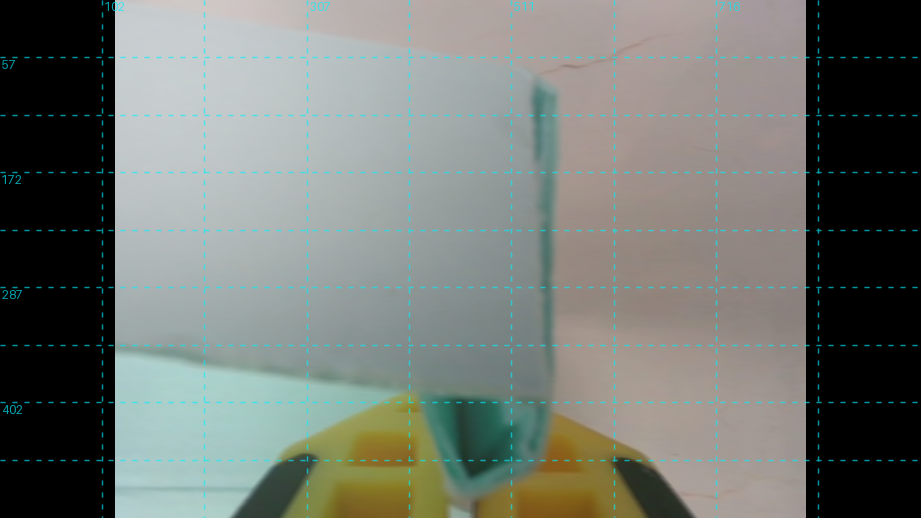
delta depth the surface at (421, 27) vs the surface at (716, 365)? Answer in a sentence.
That's about 5.5 centimetres.
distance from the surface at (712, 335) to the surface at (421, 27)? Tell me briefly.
Just about 22.0 centimetres.
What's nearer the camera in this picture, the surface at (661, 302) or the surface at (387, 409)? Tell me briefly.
Looks like the surface at (387, 409).
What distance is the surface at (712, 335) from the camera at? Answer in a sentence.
I'd estimate 18.8 centimetres.
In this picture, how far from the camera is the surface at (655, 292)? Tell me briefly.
About 19.5 centimetres from the camera.
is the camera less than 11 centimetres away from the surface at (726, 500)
No.
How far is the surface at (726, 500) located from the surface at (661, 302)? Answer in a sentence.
My estimate is 8.4 centimetres.
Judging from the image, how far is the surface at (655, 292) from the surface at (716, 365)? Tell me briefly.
Roughly 4.0 centimetres.
